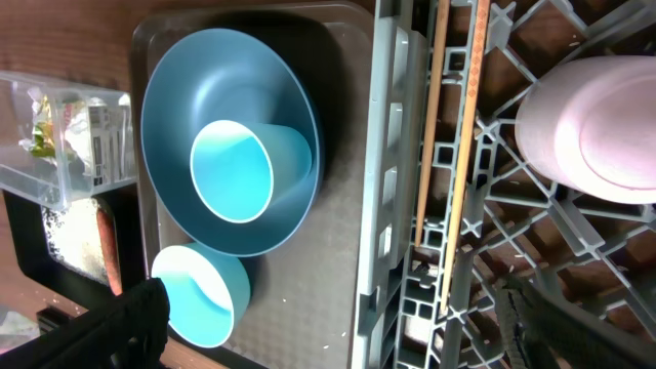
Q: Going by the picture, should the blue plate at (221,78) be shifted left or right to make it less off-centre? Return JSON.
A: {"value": "right"}
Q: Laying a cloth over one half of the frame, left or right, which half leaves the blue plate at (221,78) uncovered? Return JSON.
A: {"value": "right"}
